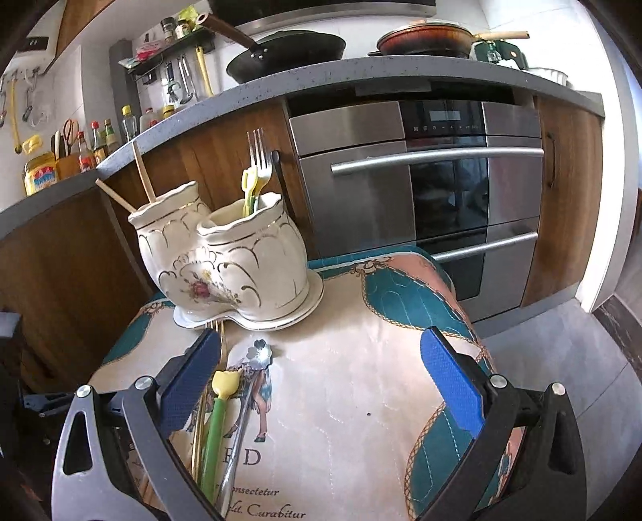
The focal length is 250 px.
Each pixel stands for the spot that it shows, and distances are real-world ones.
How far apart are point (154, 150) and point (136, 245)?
24.4 centimetres

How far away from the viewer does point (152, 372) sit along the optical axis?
207mm

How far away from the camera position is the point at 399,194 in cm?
44.8

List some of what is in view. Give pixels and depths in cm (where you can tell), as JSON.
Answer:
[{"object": "green-handled yellow utensil", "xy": [216, 420], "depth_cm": 14.9}, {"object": "pan", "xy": [425, 41]}, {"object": "tiled floor", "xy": [562, 360]}, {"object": "white two-pot ceramic utensil holder", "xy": [228, 264], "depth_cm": 18.4}, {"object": "wok", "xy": [289, 50]}, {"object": "steel oven", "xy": [421, 192], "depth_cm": 44.5}]

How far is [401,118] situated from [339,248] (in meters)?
0.29

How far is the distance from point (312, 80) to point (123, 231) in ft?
1.80

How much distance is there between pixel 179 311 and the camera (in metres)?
0.26

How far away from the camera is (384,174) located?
42.7cm

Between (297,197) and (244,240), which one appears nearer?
(244,240)

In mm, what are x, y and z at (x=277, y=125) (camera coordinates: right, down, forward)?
(-71, -242, 384)

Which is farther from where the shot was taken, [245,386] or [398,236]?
[398,236]

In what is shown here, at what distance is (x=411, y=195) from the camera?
447mm

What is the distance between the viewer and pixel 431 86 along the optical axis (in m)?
0.42

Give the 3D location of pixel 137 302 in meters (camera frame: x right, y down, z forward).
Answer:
(-0.461, 0.102, 0.501)

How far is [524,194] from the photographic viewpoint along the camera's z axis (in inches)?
16.74

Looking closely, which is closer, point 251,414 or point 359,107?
point 251,414

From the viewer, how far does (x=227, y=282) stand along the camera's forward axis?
0.629ft

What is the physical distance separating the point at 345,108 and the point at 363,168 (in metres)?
0.12
